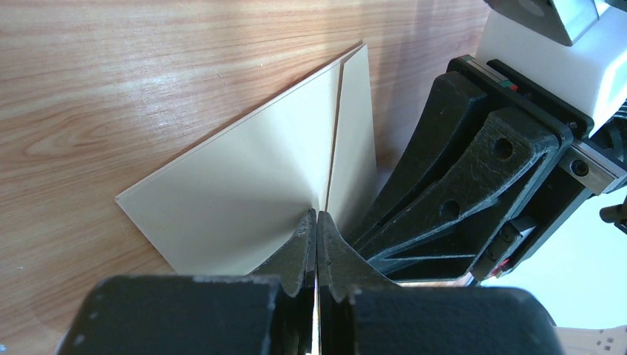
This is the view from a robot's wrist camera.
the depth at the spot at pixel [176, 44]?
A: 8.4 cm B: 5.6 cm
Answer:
A
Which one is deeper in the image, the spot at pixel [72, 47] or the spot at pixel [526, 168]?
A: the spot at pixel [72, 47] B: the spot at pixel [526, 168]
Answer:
B
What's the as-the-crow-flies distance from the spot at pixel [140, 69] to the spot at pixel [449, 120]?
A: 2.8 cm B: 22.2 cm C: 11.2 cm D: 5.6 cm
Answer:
C
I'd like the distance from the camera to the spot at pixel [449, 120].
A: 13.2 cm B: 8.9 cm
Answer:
A
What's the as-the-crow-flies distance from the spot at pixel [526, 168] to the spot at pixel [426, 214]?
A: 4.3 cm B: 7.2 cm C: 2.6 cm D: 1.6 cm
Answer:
A
